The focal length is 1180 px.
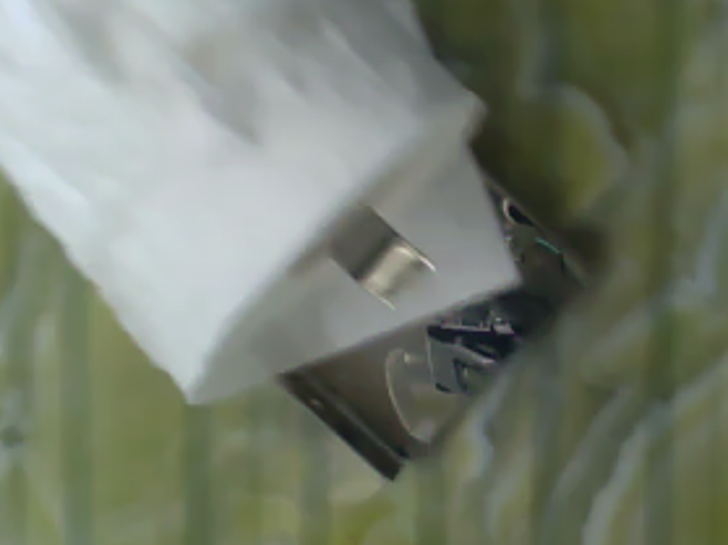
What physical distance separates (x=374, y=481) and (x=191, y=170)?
0.154 metres

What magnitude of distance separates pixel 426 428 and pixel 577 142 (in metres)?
0.110

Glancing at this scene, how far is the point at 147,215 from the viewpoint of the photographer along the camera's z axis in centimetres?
30.0

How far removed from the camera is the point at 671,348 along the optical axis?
393 millimetres

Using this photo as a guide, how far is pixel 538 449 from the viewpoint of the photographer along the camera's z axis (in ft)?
1.306

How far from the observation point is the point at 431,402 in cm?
39.7

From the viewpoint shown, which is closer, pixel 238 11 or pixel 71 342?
pixel 238 11

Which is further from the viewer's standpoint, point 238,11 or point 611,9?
point 611,9

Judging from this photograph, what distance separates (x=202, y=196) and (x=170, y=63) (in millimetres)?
32

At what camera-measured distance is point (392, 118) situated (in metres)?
0.294

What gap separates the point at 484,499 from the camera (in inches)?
15.75

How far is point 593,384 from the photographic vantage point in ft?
1.298

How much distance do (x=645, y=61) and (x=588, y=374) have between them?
108 mm

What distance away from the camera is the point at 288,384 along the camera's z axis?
400mm

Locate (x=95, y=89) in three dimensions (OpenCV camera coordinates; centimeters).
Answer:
(-6.2, -4.3, 29.0)

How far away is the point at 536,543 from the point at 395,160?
169 millimetres

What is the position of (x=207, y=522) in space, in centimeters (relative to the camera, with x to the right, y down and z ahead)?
(-5.3, 8.5, 40.9)

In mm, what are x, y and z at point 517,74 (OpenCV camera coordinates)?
(52, -67, 396)

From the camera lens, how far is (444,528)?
402mm

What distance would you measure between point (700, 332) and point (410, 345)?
0.099 m
